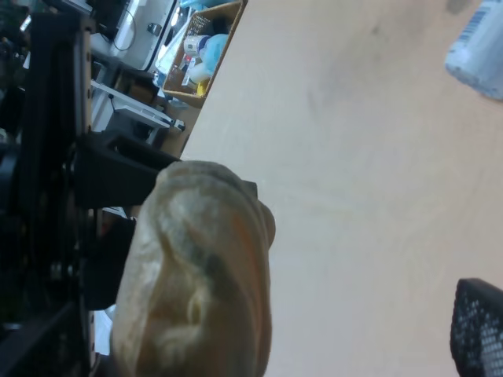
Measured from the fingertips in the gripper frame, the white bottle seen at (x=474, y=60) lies 5.6 in to the right, 1.3 in up and 8.7 in forward.
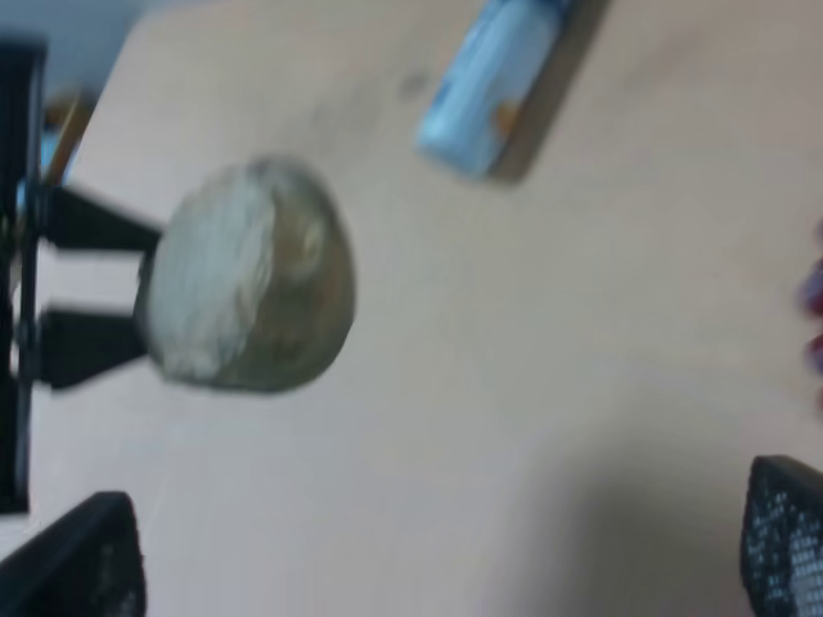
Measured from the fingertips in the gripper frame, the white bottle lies 1.3 in to the right, 0.2 in up and 14.2 in forward.
